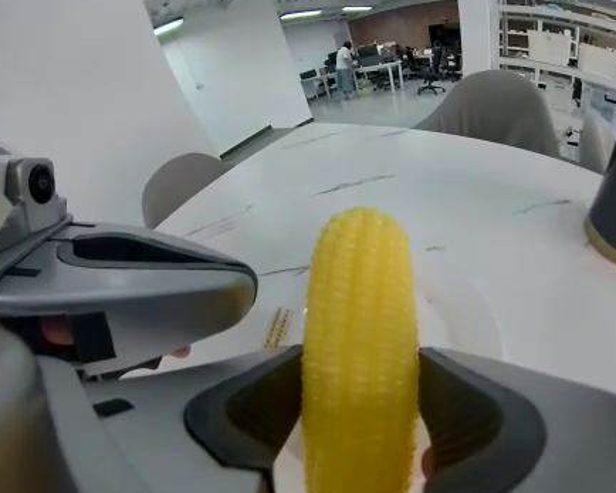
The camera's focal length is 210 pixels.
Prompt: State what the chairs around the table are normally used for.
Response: They are normally used for sitting on.

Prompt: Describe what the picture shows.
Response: A gripper holds a yellow corn cob over a white table with grey veins, with chairs around it and a person standing near desks in the background of an office-like room.

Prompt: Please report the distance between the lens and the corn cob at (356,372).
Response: About 6.9 cm.

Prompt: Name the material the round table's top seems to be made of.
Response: It seems to be made of white marble or a marble-look material with grey veins.

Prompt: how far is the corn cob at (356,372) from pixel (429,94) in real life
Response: About 539.8 cm.

